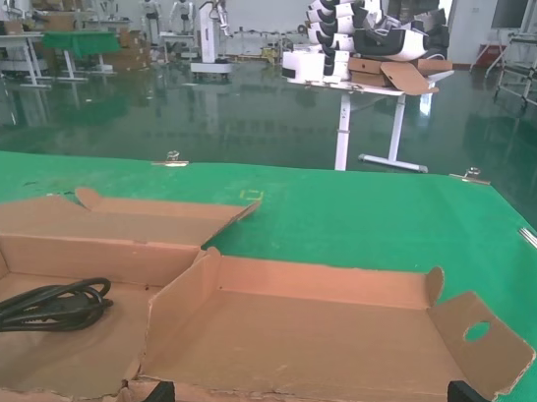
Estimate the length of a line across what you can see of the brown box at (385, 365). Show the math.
True size ≈ 24.8 cm
Endpoints: (147, 345), (518, 377)
Size in the image = sqrt((518 - 147)^2 + (377 - 345)^2) = 372 px
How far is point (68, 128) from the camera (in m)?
3.084
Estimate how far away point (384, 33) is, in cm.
142.1
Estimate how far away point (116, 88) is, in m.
4.221
